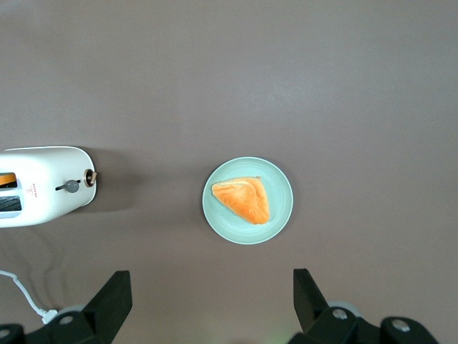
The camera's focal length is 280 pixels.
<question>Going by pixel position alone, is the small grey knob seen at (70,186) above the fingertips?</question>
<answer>yes</answer>
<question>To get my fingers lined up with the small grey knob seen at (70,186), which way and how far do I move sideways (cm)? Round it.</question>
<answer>left: 29 centimeters</answer>
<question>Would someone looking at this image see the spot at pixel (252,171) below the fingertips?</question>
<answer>no</answer>
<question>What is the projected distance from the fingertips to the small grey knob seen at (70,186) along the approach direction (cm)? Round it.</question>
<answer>34 centimeters</answer>
